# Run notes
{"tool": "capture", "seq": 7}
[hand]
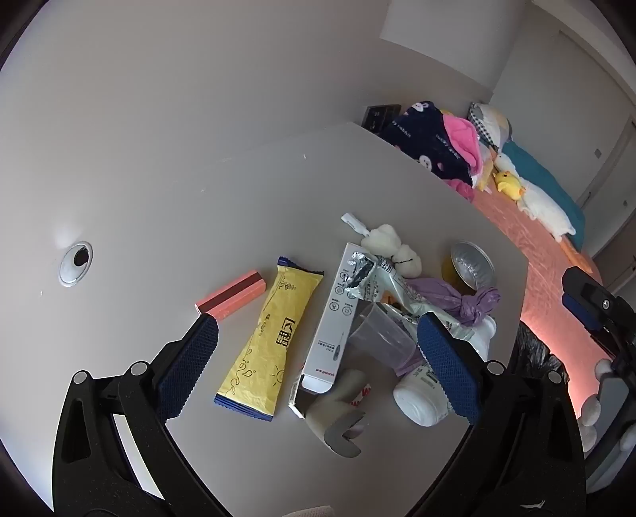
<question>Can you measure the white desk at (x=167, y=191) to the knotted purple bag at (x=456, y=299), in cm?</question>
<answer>37.3</answer>
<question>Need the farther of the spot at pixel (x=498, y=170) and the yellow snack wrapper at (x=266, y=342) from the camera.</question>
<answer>spot at pixel (x=498, y=170)</answer>
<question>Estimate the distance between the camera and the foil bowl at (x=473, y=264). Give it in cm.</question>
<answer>30.2</answer>
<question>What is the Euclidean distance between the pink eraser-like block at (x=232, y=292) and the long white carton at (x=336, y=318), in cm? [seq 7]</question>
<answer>9.3</answer>
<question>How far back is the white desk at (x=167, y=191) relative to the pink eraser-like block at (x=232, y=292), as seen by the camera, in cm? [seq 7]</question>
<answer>7.3</answer>
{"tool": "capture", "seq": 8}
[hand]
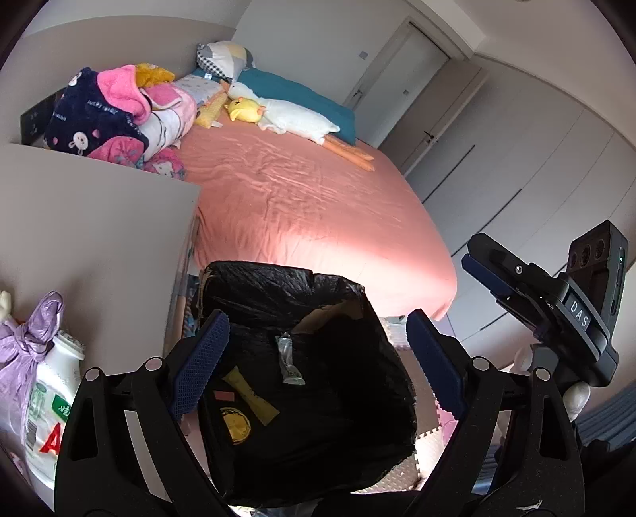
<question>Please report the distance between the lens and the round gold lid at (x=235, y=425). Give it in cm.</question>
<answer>35.2</answer>
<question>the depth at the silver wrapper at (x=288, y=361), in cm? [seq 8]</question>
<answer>51.2</answer>
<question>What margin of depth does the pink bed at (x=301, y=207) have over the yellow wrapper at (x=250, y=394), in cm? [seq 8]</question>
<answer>53.5</answer>
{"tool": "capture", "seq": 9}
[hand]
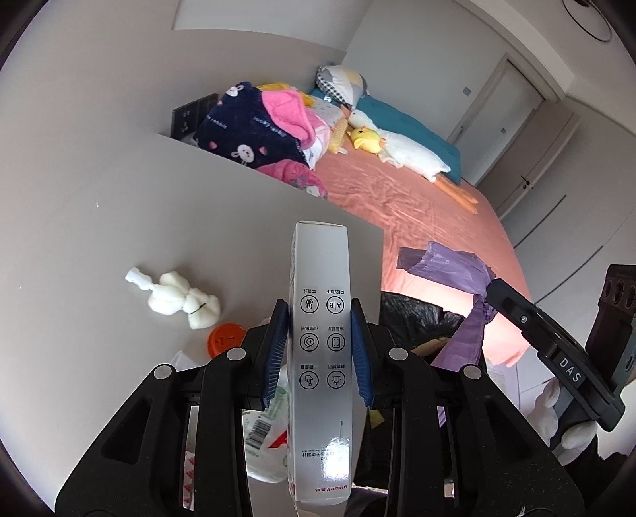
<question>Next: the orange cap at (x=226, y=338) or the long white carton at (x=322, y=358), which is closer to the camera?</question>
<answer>long white carton</answer>
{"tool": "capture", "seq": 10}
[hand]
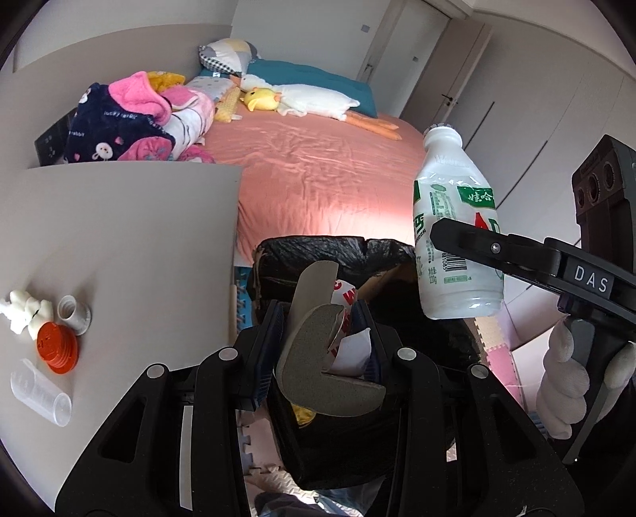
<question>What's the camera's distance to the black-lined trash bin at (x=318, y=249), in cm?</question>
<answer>42.4</answer>
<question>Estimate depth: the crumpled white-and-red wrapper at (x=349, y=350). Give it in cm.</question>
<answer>7.8</answer>
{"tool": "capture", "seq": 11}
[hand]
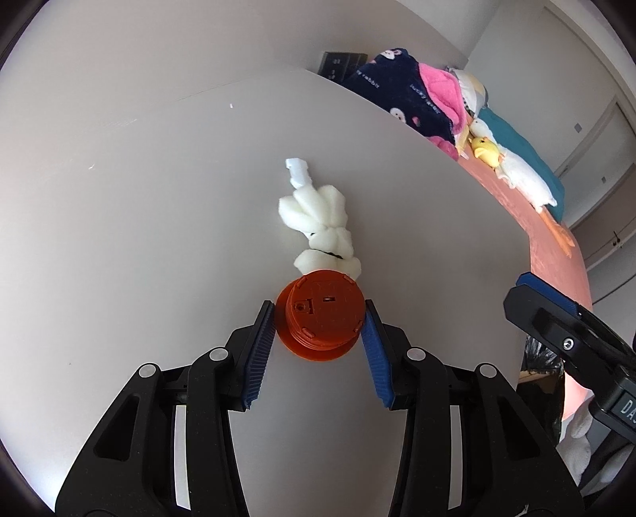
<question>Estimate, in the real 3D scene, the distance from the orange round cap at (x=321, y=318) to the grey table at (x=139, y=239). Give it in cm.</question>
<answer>13.5</answer>
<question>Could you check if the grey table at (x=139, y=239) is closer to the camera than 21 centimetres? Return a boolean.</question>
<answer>True</answer>
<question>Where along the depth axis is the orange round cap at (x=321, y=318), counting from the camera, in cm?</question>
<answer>10.0</answer>
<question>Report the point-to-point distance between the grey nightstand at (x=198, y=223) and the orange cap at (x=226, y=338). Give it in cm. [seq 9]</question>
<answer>17.0</answer>
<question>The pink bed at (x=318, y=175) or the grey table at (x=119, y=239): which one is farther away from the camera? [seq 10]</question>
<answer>pink bed</answer>
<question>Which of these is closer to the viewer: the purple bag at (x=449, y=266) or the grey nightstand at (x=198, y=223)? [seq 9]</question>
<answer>purple bag</answer>
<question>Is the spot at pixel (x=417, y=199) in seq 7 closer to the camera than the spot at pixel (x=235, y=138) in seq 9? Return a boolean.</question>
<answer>True</answer>
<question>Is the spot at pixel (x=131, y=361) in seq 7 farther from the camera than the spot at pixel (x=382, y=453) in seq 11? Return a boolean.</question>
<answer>True</answer>
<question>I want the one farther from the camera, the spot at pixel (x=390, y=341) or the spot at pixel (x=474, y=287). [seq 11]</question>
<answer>spot at pixel (x=474, y=287)</answer>
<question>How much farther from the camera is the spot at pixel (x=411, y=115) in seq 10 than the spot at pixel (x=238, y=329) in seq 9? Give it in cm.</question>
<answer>245.0</answer>
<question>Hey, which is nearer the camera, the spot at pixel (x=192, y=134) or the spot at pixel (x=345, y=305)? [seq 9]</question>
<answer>spot at pixel (x=345, y=305)</answer>
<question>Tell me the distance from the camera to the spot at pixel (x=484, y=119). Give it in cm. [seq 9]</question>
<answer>292.5</answer>
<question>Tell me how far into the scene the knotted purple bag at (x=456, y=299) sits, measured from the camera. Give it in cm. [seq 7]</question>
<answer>21.6</answer>
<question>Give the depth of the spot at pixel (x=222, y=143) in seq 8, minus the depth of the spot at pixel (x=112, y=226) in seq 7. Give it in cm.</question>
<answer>71.6</answer>
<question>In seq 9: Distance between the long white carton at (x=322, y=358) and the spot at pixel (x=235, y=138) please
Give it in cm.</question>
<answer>52.1</answer>
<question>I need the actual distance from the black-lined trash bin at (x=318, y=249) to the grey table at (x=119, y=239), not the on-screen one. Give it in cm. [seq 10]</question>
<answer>31.1</answer>
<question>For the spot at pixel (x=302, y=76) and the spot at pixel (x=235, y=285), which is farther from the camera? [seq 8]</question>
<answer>spot at pixel (x=302, y=76)</answer>
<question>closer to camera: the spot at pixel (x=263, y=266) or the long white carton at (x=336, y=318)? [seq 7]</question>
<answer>long white carton at (x=336, y=318)</answer>
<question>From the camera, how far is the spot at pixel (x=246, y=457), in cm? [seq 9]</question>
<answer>13.2</answer>
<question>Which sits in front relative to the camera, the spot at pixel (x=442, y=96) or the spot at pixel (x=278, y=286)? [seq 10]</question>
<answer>spot at pixel (x=278, y=286)</answer>
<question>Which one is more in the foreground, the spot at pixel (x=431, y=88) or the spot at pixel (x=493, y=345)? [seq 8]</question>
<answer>spot at pixel (x=493, y=345)</answer>
